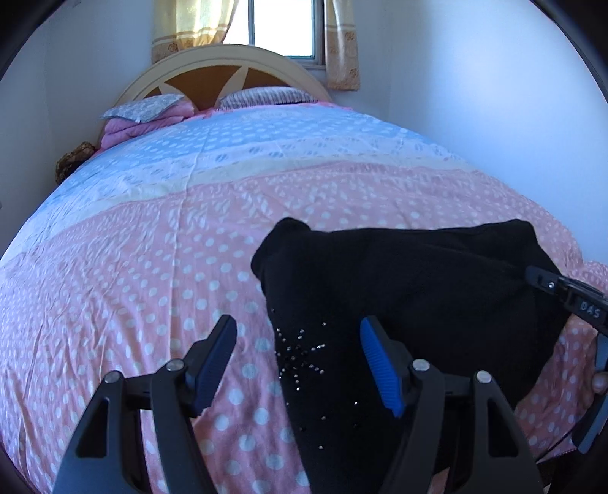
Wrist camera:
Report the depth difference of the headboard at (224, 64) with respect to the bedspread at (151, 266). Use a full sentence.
Relative to the bedspread at (151, 266), the headboard at (224, 64) is further back by 0.964 meters.
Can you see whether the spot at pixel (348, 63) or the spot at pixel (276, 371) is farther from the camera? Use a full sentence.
Between the spot at pixel (276, 371) and the spot at pixel (348, 63), the one that lies farther from the camera is the spot at pixel (348, 63).
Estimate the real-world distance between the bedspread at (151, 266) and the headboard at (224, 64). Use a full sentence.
The straight-line distance between the bedspread at (151, 266) and the headboard at (224, 64) is 1.732 meters.
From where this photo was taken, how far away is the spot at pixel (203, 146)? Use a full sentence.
The scene depth at the spot at pixel (203, 146) is 0.530 meters.
